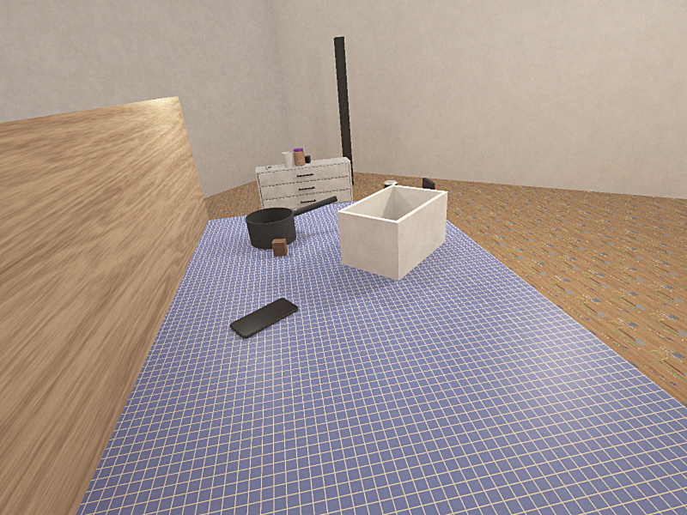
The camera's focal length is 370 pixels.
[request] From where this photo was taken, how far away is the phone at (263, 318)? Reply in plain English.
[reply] Estimated at 889 mm.
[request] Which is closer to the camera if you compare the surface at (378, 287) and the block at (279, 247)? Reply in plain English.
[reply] Going with the surface at (378, 287).
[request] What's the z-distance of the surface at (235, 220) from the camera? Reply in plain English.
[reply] Approximately 1574 mm.
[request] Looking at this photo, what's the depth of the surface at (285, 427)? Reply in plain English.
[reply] About 614 mm from the camera.
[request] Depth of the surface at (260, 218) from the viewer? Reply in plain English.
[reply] It's about 1378 mm away.
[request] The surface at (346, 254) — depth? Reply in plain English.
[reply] I'd estimate 1102 mm.
